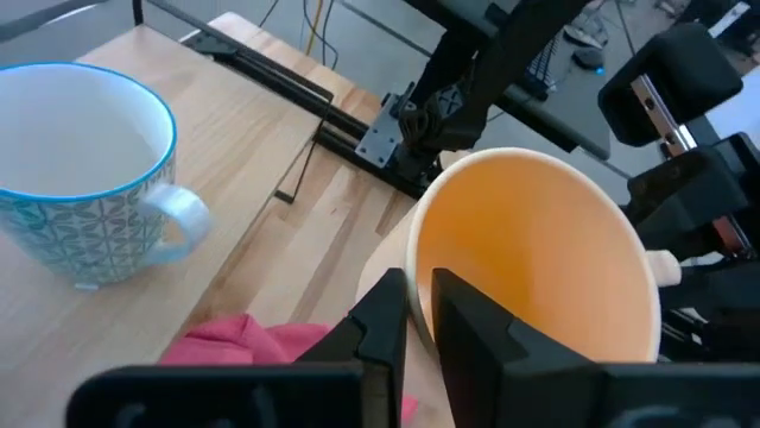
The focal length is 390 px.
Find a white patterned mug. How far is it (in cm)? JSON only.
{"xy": [75, 215], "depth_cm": 16.1}
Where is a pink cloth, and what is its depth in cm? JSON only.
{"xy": [228, 340], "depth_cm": 35.4}
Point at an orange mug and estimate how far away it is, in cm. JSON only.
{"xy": [518, 224], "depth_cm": 15.8}
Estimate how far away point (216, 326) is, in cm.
35.8
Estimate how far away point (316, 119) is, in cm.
39.2
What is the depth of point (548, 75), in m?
0.836
